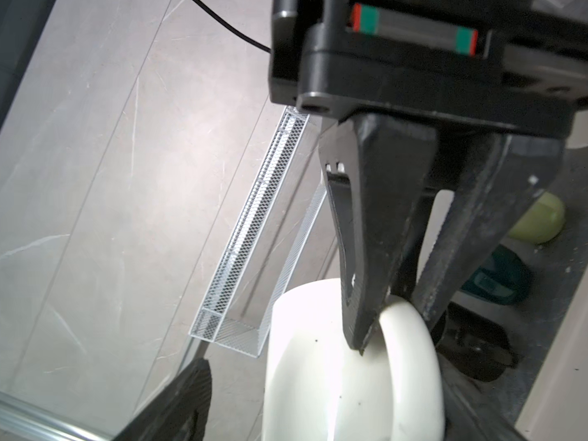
If I'm looking through this camera, how far away is the handle near (413, 344) in inches? Just the number. 3.2
Give an estimate of the distance between the handle near (413, 344) and the spot at (123, 217). Give it in inches. Just the number. 26.3
Can you tell if the spot at (546, 264) is closer to the camera than the spot at (123, 217)? yep
Of the spot at (122, 397) and the spot at (375, 345), is the latter farther from the camera? nope
